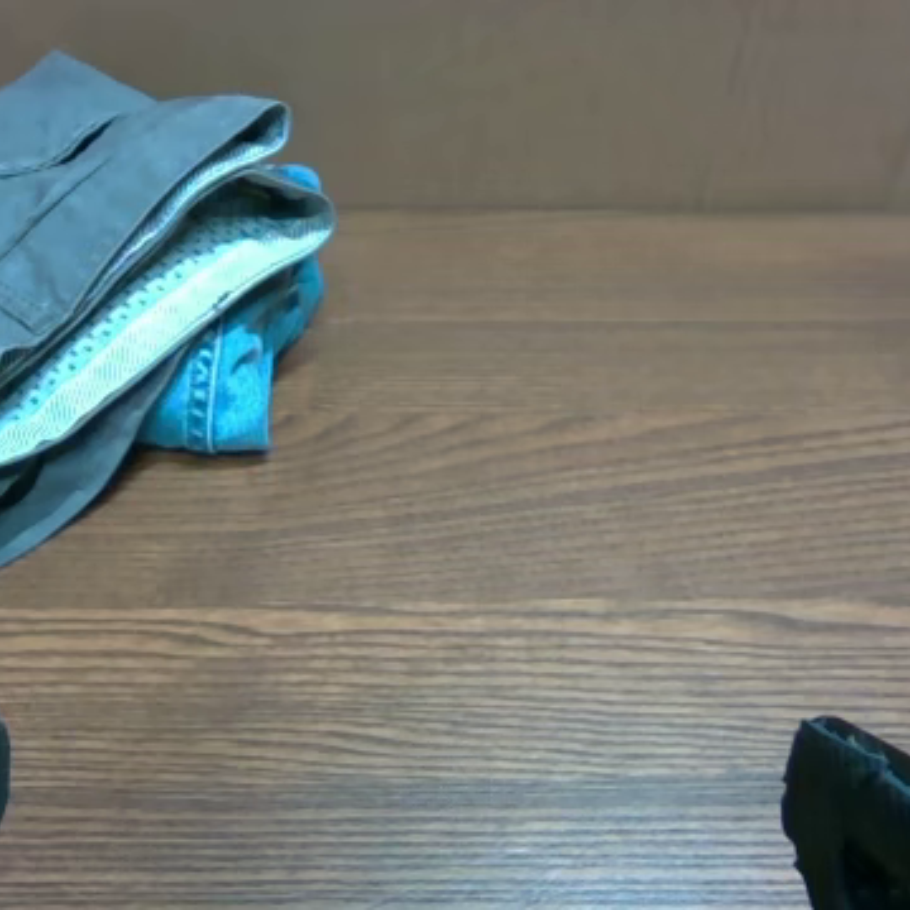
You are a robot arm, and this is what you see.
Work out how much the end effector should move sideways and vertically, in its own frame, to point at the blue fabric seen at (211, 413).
3.3 in left, then 2.7 in down
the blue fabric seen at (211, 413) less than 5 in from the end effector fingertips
no
